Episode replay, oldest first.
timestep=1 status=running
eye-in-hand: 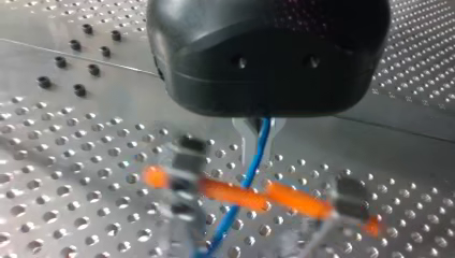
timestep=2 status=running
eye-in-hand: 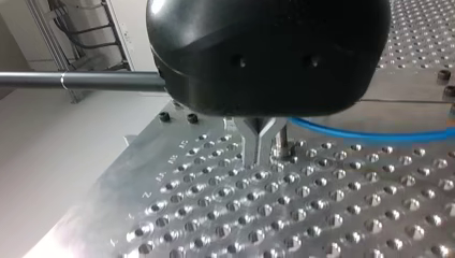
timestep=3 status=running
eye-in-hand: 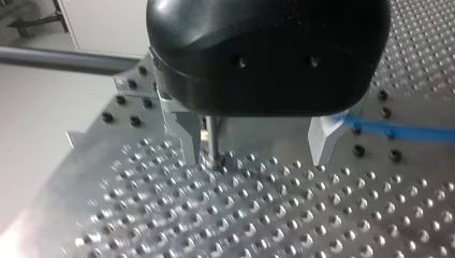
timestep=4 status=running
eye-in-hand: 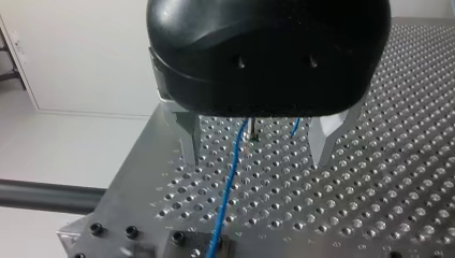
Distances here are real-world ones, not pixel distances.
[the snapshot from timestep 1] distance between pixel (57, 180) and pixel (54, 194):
11 millimeters
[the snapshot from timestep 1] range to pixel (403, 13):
525 millimeters
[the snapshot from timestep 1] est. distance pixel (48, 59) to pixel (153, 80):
97 millimeters
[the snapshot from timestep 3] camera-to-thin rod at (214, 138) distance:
262 millimeters
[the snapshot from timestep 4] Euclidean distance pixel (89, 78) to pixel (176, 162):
1389 millimeters
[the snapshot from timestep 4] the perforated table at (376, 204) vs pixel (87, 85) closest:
The perforated table at (376, 204)
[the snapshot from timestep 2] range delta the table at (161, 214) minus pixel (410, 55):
-135 millimeters
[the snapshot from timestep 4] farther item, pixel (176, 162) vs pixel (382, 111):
Pixel (382, 111)
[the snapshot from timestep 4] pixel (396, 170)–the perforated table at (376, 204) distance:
61 millimeters
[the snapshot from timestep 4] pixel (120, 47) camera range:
1445 millimeters
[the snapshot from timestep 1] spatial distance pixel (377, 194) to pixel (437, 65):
264 millimeters
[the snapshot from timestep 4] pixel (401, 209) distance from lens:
300 millimeters
